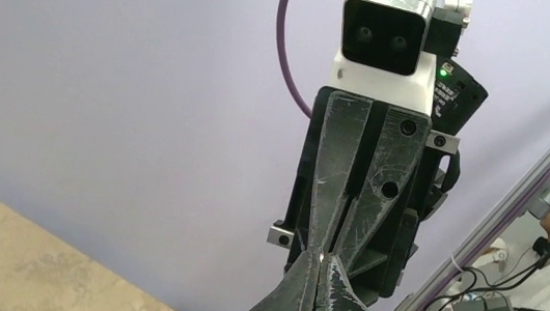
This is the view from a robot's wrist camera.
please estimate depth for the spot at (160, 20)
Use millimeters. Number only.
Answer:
805
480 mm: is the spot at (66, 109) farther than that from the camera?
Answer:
Yes
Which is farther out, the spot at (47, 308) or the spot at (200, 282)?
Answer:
spot at (200, 282)
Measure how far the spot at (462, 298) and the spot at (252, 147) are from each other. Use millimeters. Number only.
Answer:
485
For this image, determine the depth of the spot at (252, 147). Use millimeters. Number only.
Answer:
832
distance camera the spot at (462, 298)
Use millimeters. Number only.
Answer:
785
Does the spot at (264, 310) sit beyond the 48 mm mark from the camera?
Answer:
Yes
